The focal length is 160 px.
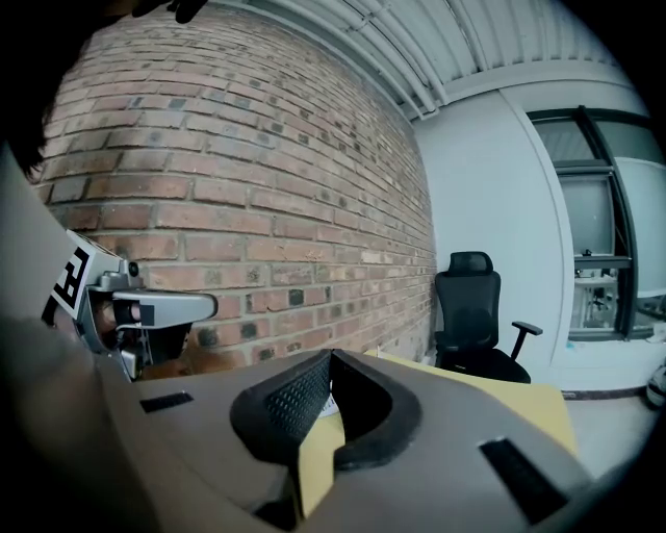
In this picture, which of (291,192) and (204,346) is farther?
(291,192)

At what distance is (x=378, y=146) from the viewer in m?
0.67

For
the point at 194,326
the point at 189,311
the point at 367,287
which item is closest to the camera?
the point at 189,311

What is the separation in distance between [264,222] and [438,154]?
5.579 feet

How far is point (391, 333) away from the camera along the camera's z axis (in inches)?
26.99

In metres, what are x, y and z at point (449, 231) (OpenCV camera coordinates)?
(0.976, -0.345, 1.135)

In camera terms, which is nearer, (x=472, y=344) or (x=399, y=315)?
(x=399, y=315)

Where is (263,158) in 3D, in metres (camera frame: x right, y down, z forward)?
(-0.171, -0.278, 0.316)

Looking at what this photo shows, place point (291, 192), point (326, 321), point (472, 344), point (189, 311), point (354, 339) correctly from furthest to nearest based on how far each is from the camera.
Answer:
point (472, 344) > point (354, 339) > point (326, 321) > point (291, 192) > point (189, 311)

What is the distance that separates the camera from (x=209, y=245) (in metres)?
0.25

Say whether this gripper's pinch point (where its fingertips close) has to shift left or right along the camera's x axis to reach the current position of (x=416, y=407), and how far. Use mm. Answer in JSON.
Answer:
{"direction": "right", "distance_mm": 36}

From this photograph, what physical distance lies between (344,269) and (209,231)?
1.211 ft

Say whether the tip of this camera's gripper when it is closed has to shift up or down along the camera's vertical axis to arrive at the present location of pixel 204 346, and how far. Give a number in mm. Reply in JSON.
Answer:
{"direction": "down", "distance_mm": 92}

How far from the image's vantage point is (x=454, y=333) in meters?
0.89

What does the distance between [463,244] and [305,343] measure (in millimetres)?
1372

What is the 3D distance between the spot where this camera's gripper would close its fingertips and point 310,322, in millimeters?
312

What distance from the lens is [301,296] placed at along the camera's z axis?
15.29 inches

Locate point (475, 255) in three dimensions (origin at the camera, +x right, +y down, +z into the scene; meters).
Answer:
(1.029, -0.122, 0.913)

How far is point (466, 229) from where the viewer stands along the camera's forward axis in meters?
1.02

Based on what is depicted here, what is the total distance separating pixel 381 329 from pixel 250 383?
0.65 meters

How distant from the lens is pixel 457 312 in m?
0.91

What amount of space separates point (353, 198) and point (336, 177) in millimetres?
93

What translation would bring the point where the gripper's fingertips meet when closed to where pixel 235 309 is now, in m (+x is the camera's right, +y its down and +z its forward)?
(-0.194, 0.024, 0.179)

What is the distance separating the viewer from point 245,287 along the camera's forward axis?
0.30m

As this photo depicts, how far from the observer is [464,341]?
0.85m

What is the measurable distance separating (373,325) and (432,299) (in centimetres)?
84.7

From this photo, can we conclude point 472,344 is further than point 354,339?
Yes
